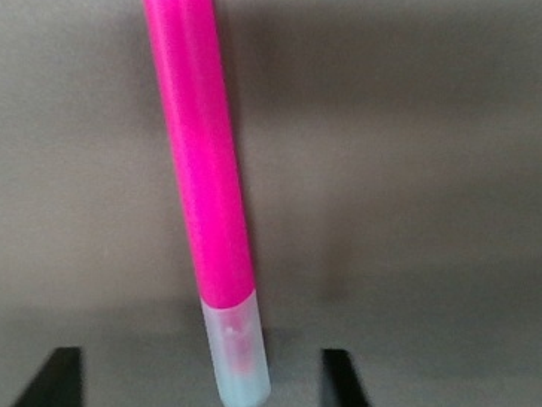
### Tell me the distance between the surface at x=279, y=221 and the pink marker seen at x=197, y=151. In m, please.
Roughly 0.033 metres.

### Assess if the pink marker seen at x=197, y=151 is at a larger distance from the camera than the surface at x=483, y=255.
No.

### Where along the depth axis is the surface at x=420, y=184, counting from the camera, in m?
Roughly 0.150 metres.

### Tell me if the surface at x=451, y=103 is beyond 0.3 metres from the camera.
No.

### I'd like to know the distance between the surface at x=12, y=93 and the surface at x=483, y=255. In m, please.
Roughly 0.130 metres.

### Can you tell if the surface at x=158, y=188 is more than 0.07 metres away from the camera?
Yes.

